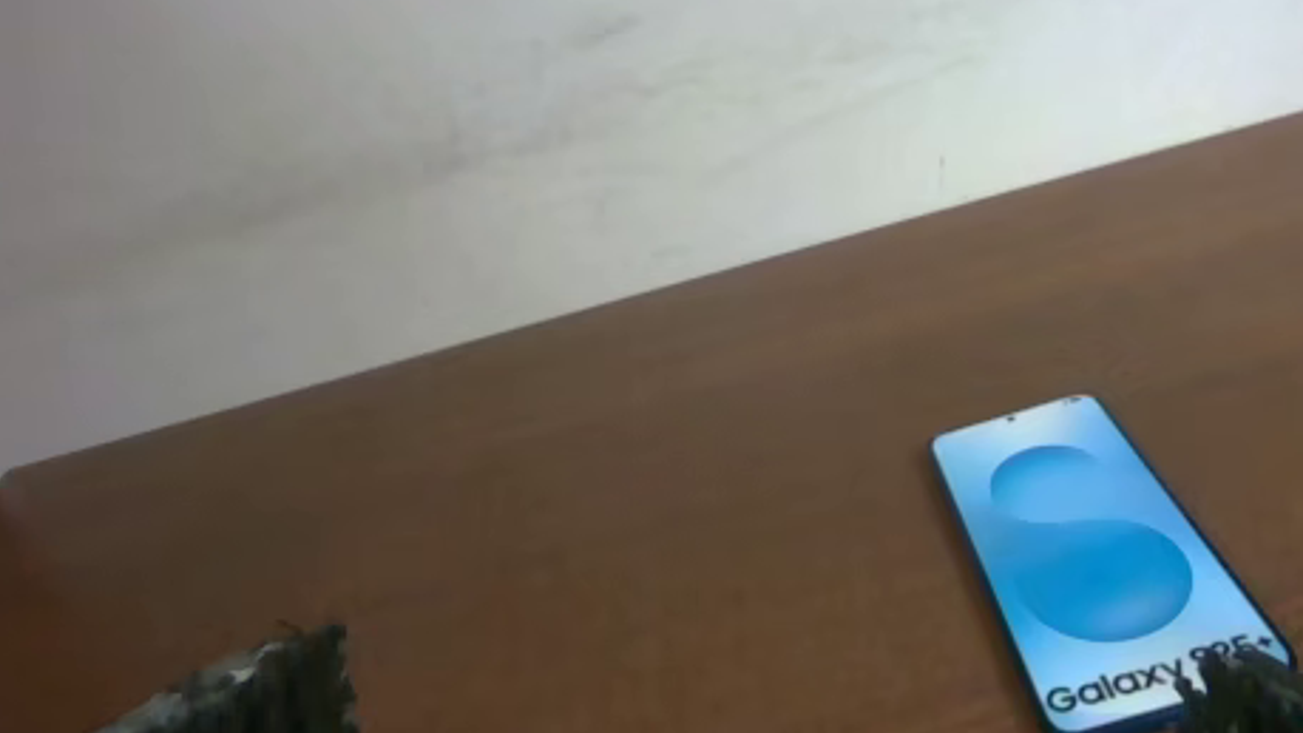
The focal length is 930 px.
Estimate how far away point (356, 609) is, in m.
0.414
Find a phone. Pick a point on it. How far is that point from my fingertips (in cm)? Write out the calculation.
Where the fingertips would meet: pixel (778, 692), depth ≈ 9.5 cm
Phone: pixel (1117, 592), depth ≈ 30.4 cm
Forward = object depth - fingertip depth = 30.4 - 9.5 = 20.9 cm
Right of the fingertips ≈ 11.0 cm
Down from the fingertips ≈ 4.1 cm
Total distance = sqrt(forward^2 + right^2 + down^2) = sqrt(20.9^2 + 11.0^2 + 4.1^2) = 24.0 cm
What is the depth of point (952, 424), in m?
0.420
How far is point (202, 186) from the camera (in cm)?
57.3
